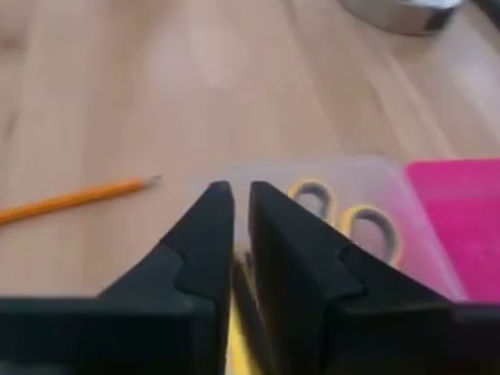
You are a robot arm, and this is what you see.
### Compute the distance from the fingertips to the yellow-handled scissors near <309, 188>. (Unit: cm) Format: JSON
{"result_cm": 19.1}

